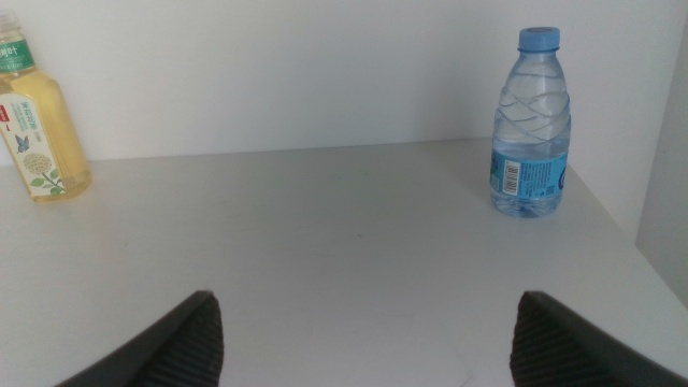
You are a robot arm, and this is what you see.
<question>After mirroring the image left-to-right, is the bottle at (531, 135) on the right or left side?
(A) right (B) left</question>
<answer>B</answer>
<question>If the bottle at (531, 135) were reflected across the gripper in the camera view, which side of the gripper would it end up on, left or right?
(A) right (B) left</question>
<answer>B</answer>
